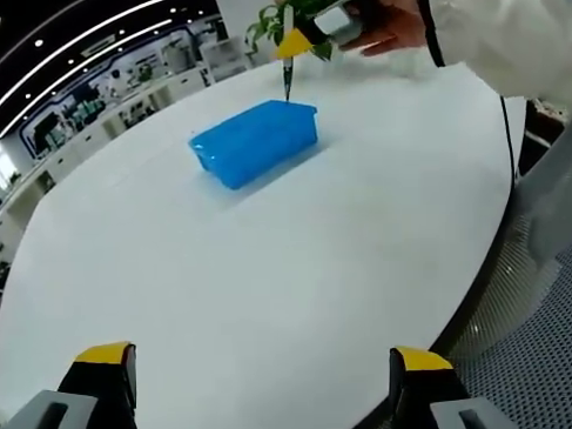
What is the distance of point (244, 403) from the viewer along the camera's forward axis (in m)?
0.132

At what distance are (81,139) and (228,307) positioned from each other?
8.712 feet

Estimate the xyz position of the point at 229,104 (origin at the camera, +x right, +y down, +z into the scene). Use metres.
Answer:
(-0.153, -0.314, 0.638)

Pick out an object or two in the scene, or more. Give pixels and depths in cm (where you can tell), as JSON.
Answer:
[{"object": "tweezers", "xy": [287, 81]}, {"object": "container", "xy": [257, 141], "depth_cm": 30.2}]

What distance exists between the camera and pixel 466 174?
246mm

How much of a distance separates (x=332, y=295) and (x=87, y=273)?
1.074ft

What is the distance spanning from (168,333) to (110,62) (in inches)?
212.81

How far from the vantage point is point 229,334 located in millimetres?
174

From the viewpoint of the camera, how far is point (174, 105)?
89.6 centimetres

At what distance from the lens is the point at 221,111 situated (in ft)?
1.991

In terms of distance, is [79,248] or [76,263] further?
[79,248]

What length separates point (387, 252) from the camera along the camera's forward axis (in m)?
0.200

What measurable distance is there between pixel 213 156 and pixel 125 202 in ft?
0.735

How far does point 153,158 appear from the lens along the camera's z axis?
0.488m

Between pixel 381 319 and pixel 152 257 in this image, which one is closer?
pixel 381 319

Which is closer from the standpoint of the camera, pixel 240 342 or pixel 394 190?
pixel 240 342

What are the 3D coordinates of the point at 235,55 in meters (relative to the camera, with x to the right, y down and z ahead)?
(-0.522, -1.783, 2.323)

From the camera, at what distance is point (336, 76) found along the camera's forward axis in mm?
640
